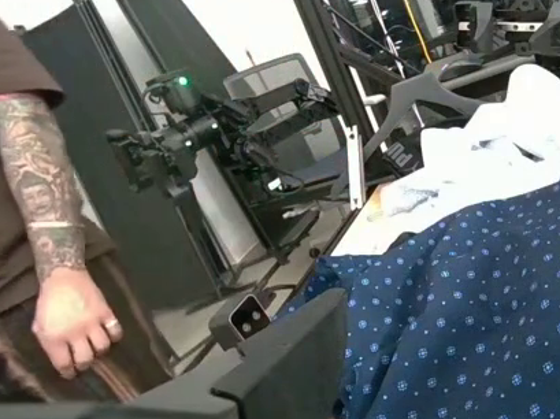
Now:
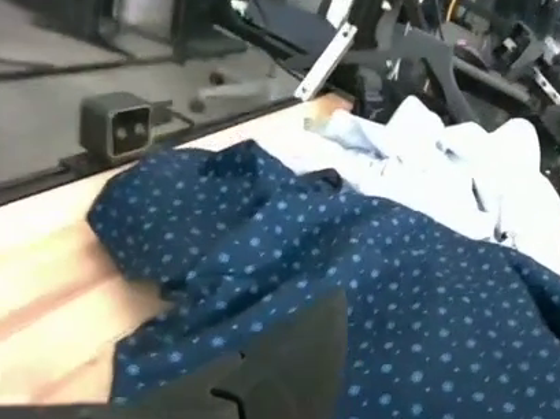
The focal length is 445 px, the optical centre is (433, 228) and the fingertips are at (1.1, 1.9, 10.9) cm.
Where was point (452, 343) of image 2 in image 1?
out of view
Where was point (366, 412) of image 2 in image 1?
[540, 391]
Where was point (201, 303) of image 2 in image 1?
[350, 399]
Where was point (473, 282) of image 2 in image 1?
out of view
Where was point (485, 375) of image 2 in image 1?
out of view
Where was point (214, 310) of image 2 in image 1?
[363, 396]
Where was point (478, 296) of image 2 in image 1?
out of view
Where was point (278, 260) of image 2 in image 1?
[393, 325]
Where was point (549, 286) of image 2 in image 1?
out of view
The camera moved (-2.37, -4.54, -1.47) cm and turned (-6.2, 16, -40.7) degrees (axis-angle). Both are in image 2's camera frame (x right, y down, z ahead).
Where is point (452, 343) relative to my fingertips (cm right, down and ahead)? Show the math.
Same point in image 1: out of view, so can't triangulate
Depth ~ 25.5 cm
Right of the camera = (x - centre x) * depth / focal length = (452 - 433) * 25.5 / 445 = 1.1 cm
Down from the camera = (y - centre y) * depth / focal length = (343 - 228) * 25.5 / 445 = 6.6 cm
Offset = (right, down, depth) - fingertips = (1.1, 6.6, 25.5) - (1.1, 1.9, 10.9) = (0.0, 4.7, 14.6) cm
Between the fingers? no
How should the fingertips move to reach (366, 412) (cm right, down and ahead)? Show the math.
Same point in image 1: (540, 391)
Lens distortion: small
With the camera's turn undone = (540, 391) rotated by (6.2, -16, 40.7) degrees = (311, 330)
Shift in y = 330 - 412 = -82 px
Pixels from centre = 330 - 228 = 102 px
Depth = (focal length * move down - pixels from centre * move ahead) / shift = (445 * (-4.54) - 102 * (-1.47)) / (-82) = (-2020.3 - (-149.94)) / (-82) = -1870.36 / (-82) = 22.8 cm
Right of the camera = (x - centre x) * depth / focal length = (366 - 433) * 22.8 / 445 = -3.4 cm
Down from the camera = (y - centre y) * depth / focal length = (412 - 228) * 22.8 / 445 = 9.4 cm
Offset = (right, down, depth) - fingertips = (-3.4, 9.4, 22.8) - (1.1, 1.9, 10.9) = (-4.5, 7.5, 11.9) cm
Between the fingers? no
